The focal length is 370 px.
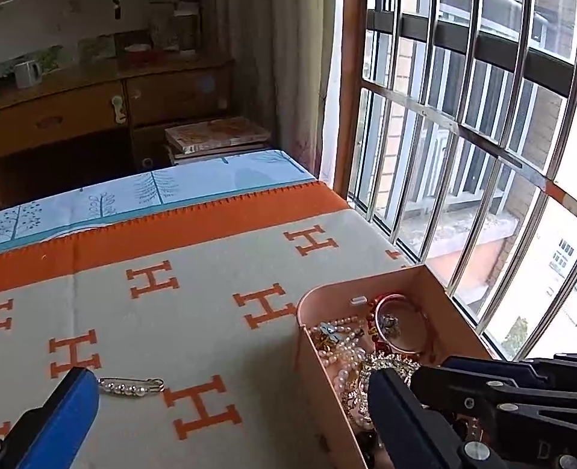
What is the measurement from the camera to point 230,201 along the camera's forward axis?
46.2cm

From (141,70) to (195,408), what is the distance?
3.410ft

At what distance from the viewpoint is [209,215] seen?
434 millimetres

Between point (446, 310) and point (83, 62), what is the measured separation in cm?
156.9

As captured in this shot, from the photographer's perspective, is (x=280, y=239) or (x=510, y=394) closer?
(x=510, y=394)

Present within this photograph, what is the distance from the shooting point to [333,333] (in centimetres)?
28.7

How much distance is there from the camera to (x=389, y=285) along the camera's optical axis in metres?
0.30

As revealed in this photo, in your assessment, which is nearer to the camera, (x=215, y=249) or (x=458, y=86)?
(x=215, y=249)

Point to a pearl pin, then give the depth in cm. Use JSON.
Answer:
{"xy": [130, 386], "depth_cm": 23.5}

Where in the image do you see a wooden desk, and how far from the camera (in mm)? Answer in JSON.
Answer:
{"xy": [62, 123], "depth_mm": 928}

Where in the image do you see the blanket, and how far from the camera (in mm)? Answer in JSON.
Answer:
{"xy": [49, 297], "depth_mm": 304}

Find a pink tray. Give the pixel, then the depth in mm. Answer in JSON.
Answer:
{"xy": [326, 406], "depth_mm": 219}

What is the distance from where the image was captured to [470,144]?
2.201ft

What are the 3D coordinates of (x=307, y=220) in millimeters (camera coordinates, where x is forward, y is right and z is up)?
(437, 22, 16)

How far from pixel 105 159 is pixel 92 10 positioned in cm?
70.7

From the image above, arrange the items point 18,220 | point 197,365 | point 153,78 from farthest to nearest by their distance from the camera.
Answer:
1. point 153,78
2. point 18,220
3. point 197,365

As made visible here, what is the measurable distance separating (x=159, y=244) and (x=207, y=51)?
1.06 m

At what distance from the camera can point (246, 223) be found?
0.42 metres

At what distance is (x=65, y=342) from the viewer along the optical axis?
0.867 ft

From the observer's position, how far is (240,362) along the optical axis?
0.27 m

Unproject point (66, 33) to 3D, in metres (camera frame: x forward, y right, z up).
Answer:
(1.168, -0.865, 0.873)
